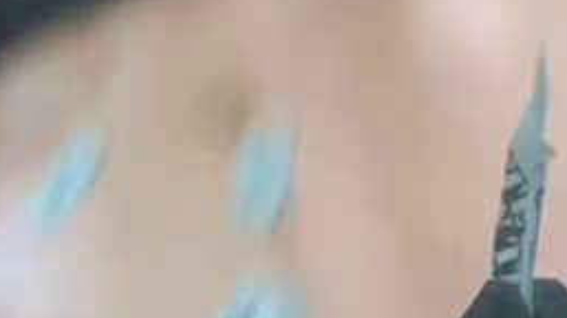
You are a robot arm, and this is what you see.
[INFO] the surface at column 54, row 248 camera depth: 49.0 centimeters
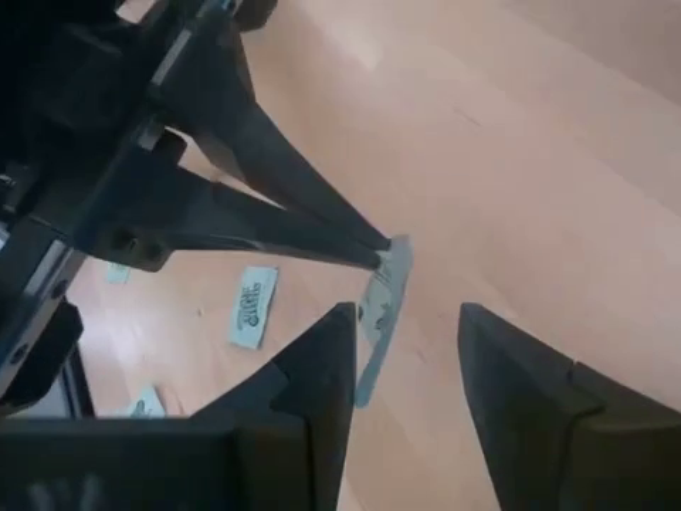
[INFO] the surface at column 294, row 376 camera depth: 7.1 centimeters
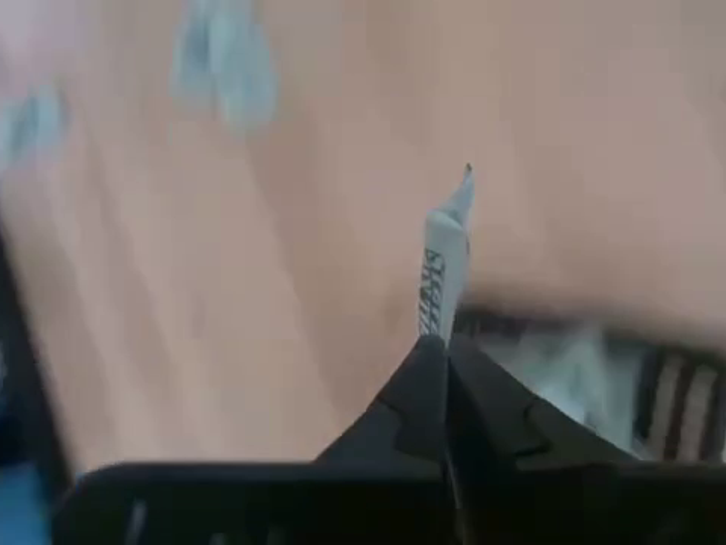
[INFO] the surface at column 704, row 105 camera depth: 23.6 centimeters
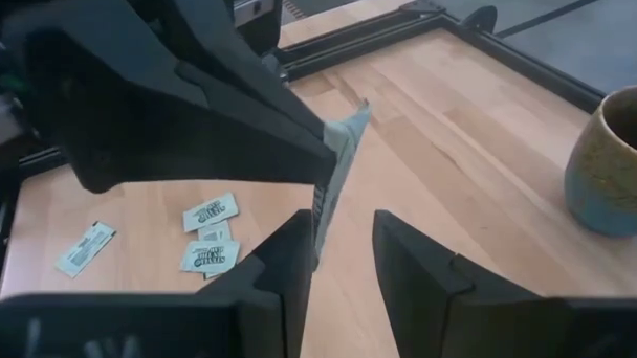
[INFO] the surface at column 539, row 345 camera depth: 4.3 centimeters
